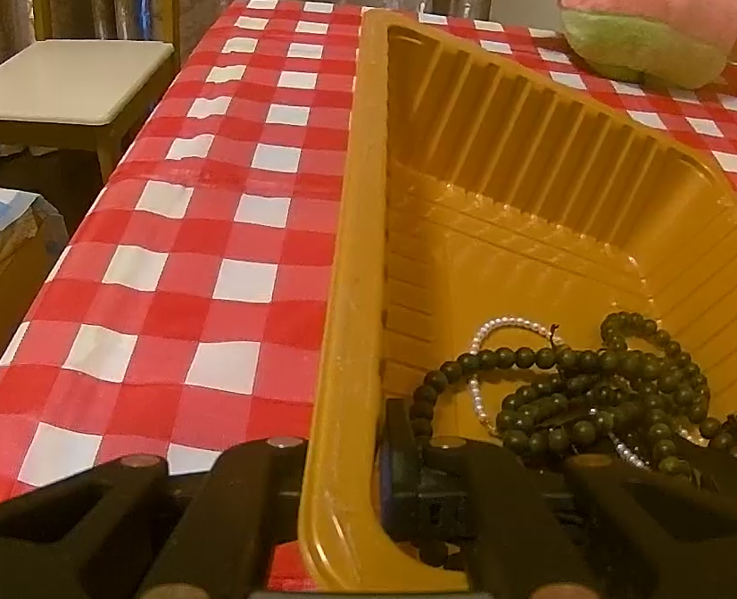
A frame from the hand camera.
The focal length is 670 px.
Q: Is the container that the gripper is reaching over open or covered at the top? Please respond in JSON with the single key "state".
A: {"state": "open"}
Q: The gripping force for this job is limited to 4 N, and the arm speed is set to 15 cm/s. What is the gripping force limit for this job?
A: The gripping force limit for this job is 4 N.
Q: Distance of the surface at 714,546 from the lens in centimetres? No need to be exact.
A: 7 centimetres
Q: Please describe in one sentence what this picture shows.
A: The picture shows a dark gripper at the edge of a yellow plastic tray holding strings of dark green and white beads, set on a table with a red and white checked covering.
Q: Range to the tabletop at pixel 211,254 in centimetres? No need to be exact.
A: 32 centimetres
